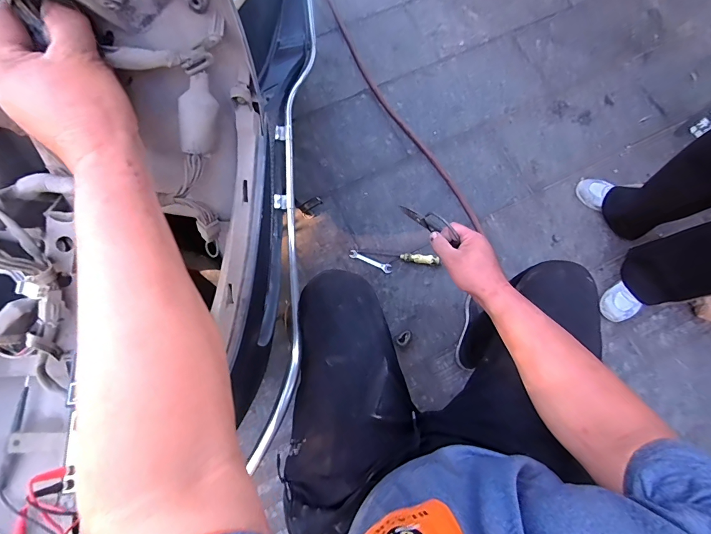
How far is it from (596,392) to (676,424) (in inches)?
38.48

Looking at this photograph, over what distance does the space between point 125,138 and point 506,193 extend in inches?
44.90

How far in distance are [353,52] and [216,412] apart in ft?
4.605

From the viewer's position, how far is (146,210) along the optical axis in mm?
268

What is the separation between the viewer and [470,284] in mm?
511

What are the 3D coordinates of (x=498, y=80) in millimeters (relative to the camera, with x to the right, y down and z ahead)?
(533, -696, 1298)

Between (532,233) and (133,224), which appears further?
(532,233)

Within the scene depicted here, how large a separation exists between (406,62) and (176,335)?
141.7 cm

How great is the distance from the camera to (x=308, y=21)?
0.901 m

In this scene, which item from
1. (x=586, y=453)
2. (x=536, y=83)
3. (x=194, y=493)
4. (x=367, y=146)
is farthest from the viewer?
(x=536, y=83)

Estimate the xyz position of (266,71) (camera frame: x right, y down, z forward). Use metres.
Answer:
(-0.223, -0.491, 0.872)

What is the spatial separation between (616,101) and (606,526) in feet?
5.322

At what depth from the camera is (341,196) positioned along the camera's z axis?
1.148 metres

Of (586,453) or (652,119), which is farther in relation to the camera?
(652,119)

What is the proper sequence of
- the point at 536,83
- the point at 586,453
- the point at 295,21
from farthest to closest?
the point at 536,83 > the point at 295,21 > the point at 586,453

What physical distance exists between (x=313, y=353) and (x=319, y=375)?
0.032 meters

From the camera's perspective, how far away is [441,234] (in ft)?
1.850

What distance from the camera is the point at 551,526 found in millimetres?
258

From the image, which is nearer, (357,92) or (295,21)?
(295,21)

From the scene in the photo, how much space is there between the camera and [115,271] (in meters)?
0.236

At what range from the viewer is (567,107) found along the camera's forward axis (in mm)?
1312

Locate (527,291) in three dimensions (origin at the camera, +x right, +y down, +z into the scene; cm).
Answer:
(27.6, 4.0, 55.7)

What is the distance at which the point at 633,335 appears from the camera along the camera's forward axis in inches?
43.15
